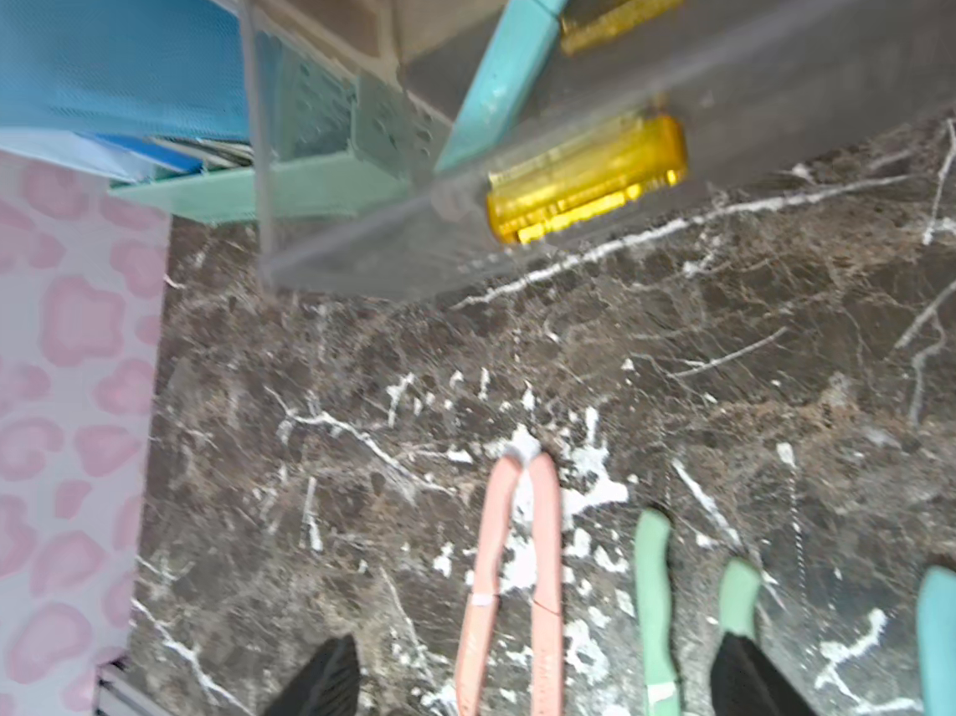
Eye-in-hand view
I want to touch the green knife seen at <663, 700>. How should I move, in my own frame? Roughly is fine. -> Right 70mm, down 206mm, forward 133mm.
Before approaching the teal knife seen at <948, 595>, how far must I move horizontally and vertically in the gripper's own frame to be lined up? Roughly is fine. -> Right 182mm, down 112mm.
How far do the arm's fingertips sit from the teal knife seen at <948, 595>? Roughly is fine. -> 243mm.
